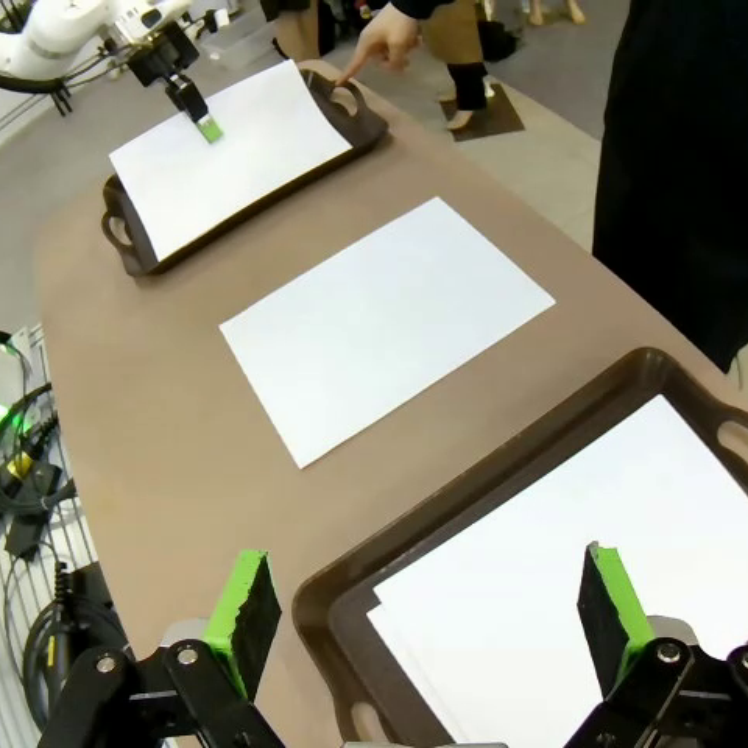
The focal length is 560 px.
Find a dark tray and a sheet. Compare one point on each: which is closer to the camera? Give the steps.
Dark tray: at (362, 673), depth ≈ 39.8 cm
Sheet: at (345, 343), depth ≈ 55.8 cm
Depths: 39.8 < 55.8
Answer: dark tray
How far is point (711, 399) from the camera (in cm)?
44.7
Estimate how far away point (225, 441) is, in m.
0.524
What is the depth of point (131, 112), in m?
2.742
